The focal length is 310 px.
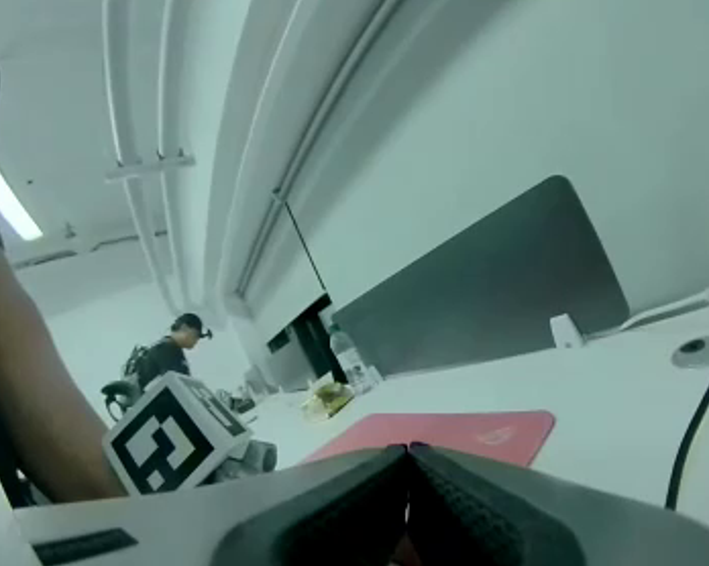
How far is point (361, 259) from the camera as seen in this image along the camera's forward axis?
1.257m

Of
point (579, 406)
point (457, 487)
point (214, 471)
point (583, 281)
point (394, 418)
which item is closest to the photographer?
point (457, 487)

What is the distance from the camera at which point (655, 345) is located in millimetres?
261

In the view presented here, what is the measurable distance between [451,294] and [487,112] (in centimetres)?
46.6

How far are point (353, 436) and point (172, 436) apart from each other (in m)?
0.461

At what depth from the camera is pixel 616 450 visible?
176mm

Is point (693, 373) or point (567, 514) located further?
point (693, 373)

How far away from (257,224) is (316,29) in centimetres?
130.2

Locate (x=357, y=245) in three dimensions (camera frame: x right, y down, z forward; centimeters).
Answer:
(1.0, -15.2, 125.4)

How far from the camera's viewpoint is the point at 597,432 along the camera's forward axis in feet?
0.687

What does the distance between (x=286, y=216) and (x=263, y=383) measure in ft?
4.438

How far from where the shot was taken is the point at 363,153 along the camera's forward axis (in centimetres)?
105.2

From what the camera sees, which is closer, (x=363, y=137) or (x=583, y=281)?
(x=583, y=281)

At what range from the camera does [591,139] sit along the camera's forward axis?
483 mm

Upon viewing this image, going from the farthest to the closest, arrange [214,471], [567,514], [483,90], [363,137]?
1. [363,137]
2. [483,90]
3. [214,471]
4. [567,514]

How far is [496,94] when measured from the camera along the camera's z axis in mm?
618

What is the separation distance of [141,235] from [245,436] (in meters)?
2.070

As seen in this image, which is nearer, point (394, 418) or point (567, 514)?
point (567, 514)

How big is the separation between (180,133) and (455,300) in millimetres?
1355

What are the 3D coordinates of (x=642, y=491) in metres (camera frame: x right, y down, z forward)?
(0.185, 0.143, 0.126)

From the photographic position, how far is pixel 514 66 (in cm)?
55.8

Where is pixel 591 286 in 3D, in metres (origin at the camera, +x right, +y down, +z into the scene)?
(0.332, 0.004, 0.357)

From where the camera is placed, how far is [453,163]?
2.561 ft
